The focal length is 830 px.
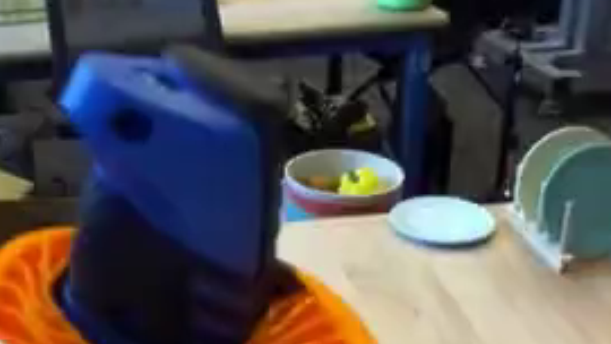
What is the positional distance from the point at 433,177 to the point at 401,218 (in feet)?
5.488

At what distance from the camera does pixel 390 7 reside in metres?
2.497

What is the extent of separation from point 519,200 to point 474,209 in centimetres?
7.4

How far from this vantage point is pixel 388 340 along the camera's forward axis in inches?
30.29

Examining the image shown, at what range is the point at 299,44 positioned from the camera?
91.30 inches

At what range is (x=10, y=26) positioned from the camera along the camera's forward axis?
2.380m

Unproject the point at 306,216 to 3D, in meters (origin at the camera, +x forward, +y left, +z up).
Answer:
(1.092, 0.001, -0.058)

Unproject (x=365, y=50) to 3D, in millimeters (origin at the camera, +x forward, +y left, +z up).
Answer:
(2382, -158, 336)

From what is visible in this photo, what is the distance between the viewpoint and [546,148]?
91.7 centimetres

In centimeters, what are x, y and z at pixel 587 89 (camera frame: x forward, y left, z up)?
(375.4, -116.5, 34.3)

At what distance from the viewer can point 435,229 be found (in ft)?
3.156

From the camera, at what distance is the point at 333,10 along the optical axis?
2.498 meters

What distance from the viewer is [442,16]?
7.947 ft

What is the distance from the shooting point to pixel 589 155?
0.879 meters
